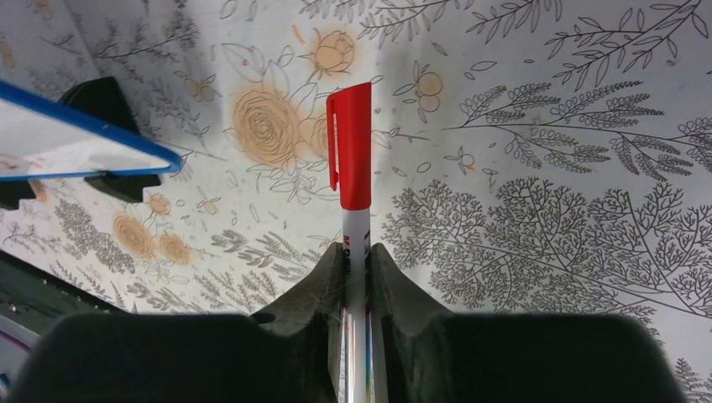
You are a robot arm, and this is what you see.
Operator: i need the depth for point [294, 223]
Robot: That's 0.216 metres.
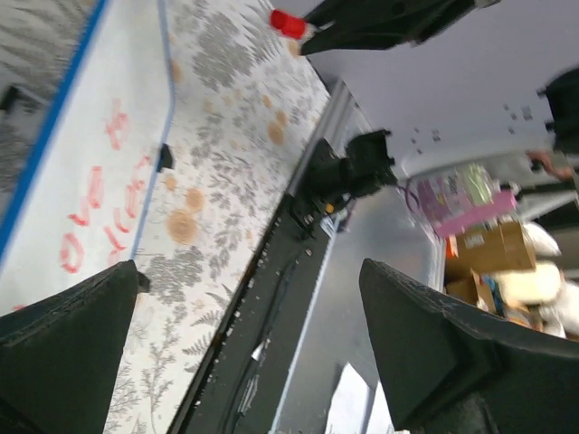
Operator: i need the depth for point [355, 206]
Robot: That's 0.788 metres.
